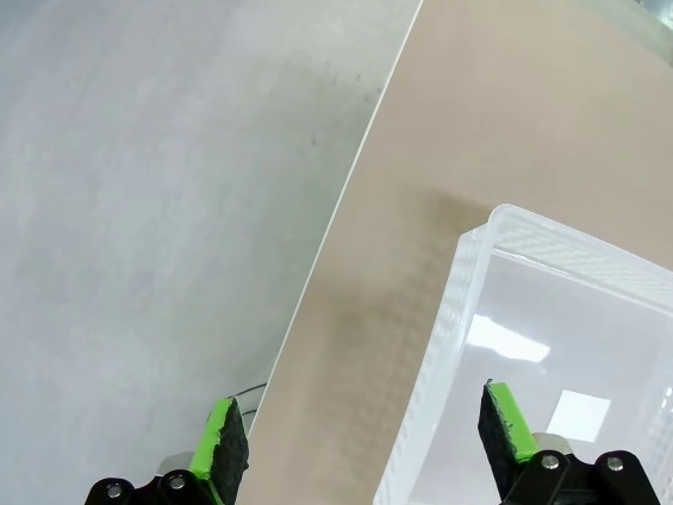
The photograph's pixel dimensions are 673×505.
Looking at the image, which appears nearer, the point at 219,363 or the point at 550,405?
the point at 550,405

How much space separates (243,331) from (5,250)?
567 millimetres

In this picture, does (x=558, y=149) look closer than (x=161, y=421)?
Yes

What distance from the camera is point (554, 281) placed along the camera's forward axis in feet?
0.85

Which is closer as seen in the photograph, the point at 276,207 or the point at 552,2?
the point at 552,2

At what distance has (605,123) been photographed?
283 millimetres

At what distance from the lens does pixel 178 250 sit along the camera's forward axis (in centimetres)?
78.7

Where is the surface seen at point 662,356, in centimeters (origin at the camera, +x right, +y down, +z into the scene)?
(26.3, 8.0, 27.0)

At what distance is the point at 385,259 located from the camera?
0.874ft

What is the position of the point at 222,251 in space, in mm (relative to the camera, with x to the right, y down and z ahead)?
(-216, -2, 797)

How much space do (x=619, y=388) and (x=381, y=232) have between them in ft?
0.72

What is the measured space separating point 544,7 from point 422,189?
7.61 inches

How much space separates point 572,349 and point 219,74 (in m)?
0.79

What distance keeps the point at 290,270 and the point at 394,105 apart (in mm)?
575

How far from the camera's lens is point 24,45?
74.6 centimetres

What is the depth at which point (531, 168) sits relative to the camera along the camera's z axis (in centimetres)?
27.4

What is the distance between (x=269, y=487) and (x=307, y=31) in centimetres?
83.5

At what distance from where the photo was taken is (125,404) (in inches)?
30.28

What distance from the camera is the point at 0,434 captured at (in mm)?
725

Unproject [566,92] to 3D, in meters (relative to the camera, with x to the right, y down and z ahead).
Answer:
(0.172, -0.122, 0.279)

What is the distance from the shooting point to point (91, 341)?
76.2 cm
